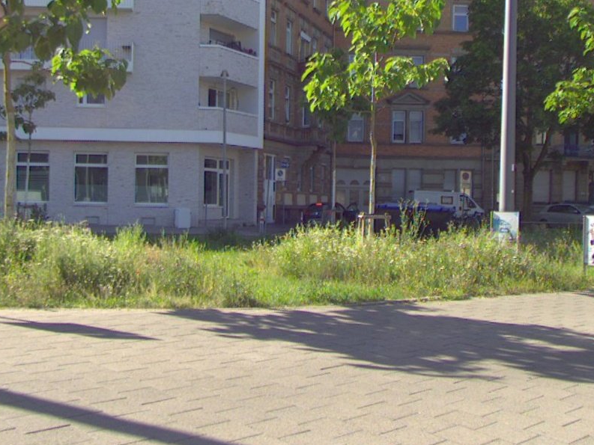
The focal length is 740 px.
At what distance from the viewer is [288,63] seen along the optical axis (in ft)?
135

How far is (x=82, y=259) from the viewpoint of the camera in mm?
9744

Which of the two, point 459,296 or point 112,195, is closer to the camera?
point 459,296

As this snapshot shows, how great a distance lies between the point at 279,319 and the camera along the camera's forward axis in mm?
8236

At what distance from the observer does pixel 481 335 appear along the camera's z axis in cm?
798

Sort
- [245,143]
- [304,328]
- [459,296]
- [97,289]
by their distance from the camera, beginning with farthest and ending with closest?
1. [245,143]
2. [459,296]
3. [97,289]
4. [304,328]

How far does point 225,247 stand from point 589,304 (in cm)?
1025

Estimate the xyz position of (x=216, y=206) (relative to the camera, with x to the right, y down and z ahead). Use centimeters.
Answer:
(-394, -76, 3615)

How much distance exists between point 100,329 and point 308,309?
2.78m

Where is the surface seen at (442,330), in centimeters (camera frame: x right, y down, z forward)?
(155, 112, 823)

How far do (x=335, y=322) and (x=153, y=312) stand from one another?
2027mm

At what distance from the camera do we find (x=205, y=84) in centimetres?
3505

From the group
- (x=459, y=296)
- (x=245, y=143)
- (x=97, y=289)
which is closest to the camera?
(x=97, y=289)

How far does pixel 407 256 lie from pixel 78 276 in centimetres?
542

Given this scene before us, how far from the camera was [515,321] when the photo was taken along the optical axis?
9101 millimetres

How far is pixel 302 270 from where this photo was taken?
12.9 meters

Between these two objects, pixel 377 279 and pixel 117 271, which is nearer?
pixel 117 271

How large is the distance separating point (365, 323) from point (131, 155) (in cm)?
2731

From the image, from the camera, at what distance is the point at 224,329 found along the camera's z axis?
753cm

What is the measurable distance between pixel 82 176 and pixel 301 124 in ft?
42.2

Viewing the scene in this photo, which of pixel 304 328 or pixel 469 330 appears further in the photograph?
pixel 469 330

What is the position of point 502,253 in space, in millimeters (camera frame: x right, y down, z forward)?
(3702, 536, 13898)

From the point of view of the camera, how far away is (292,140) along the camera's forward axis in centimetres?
4176
